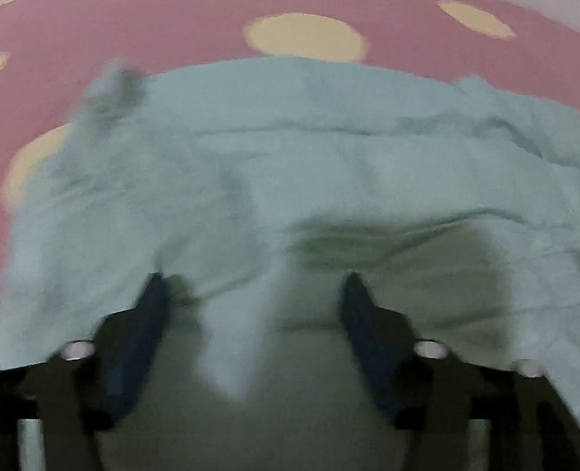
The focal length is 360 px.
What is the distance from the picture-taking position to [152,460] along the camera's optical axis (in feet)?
0.31

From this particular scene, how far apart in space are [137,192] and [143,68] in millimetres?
167

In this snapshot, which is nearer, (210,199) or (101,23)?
(210,199)

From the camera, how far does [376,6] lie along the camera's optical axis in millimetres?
341

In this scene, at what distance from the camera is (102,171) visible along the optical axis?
5.99 inches

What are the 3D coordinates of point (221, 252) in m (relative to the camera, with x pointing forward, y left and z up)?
(0.135, 0.026, -0.007)

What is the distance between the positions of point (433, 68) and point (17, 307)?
13.42 inches

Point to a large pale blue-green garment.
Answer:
(371, 178)

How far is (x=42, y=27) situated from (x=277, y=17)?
0.988 ft

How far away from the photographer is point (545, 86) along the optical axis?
292mm

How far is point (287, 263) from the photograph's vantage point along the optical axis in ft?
0.43

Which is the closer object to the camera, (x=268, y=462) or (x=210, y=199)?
(x=268, y=462)

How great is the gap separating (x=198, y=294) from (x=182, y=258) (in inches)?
0.65

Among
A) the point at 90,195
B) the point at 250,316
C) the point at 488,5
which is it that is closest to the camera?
the point at 250,316

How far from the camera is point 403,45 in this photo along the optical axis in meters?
0.29

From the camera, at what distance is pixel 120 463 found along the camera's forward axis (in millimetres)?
94

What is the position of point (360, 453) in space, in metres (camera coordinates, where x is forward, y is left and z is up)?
(0.098, -0.024, -0.070)

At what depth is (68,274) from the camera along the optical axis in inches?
4.96
